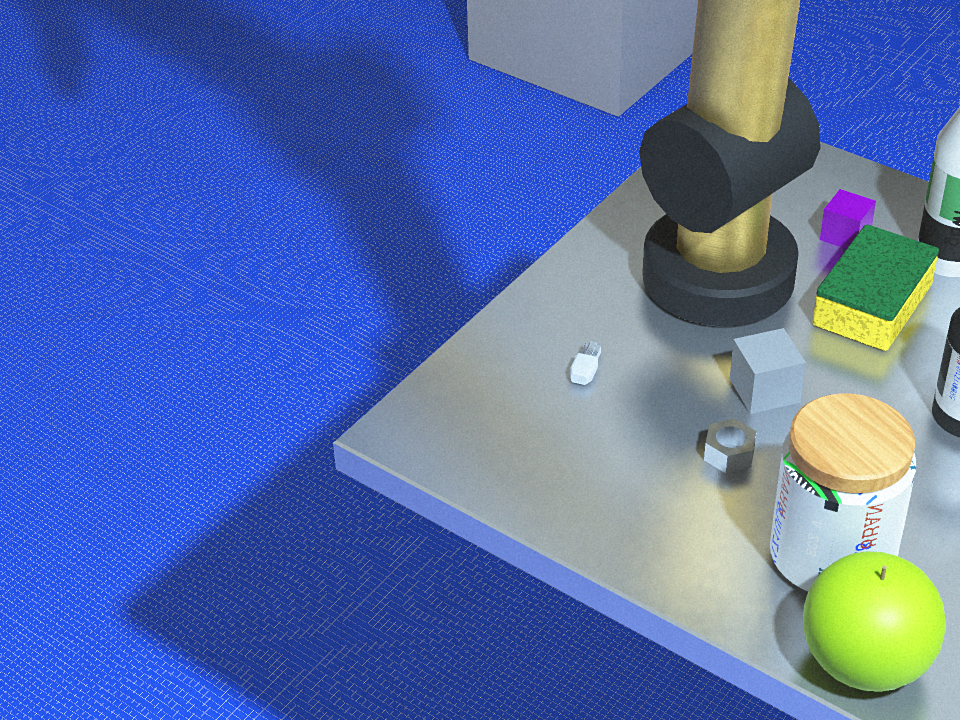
the point at 874,576 camera distance (m): 0.998
foreground pick, the point at 229,646 vs the sponge @ 875,287: sponge @ 875,287
lens-to-cube @ 767,370 distance (m): 1.185
further back: the jar @ 841,484 or the point at 683,245: point at 683,245
